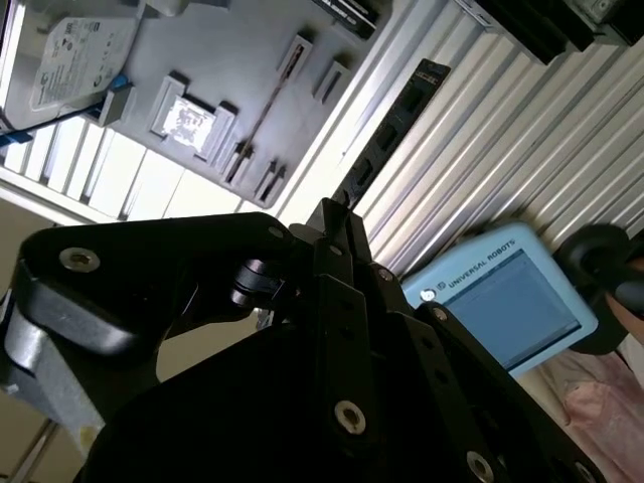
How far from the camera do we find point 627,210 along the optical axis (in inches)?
17.03

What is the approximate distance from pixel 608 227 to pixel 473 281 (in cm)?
16.9

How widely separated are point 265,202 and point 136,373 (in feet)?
1.048

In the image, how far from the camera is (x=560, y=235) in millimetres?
444

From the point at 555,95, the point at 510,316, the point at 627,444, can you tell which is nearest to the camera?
the point at 555,95

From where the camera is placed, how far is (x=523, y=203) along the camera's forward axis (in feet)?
1.394

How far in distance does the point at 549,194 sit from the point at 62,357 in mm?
457

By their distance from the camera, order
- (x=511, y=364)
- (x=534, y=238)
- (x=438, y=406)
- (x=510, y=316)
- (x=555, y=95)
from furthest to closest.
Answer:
(x=511, y=364) → (x=510, y=316) → (x=534, y=238) → (x=555, y=95) → (x=438, y=406)

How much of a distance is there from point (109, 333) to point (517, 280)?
44.4 centimetres

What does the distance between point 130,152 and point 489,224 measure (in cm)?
37.6

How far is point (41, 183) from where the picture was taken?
1.295ft

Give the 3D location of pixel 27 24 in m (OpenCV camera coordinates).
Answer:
(-0.150, -0.110, 0.201)

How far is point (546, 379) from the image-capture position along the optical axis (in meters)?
0.799

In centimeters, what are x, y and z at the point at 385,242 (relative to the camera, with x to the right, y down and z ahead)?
(7.1, 0.1, 43.9)

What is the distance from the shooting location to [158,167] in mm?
388

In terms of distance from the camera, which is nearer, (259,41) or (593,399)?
(259,41)

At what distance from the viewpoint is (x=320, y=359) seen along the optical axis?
70 millimetres

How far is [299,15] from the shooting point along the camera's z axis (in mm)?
323

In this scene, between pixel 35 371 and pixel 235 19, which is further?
pixel 235 19

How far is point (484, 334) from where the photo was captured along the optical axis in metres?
0.471

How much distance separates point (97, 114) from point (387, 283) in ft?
1.037

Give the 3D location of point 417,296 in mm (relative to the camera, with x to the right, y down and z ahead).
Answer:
(103, 60, 427)

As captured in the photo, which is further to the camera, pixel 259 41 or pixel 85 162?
pixel 85 162
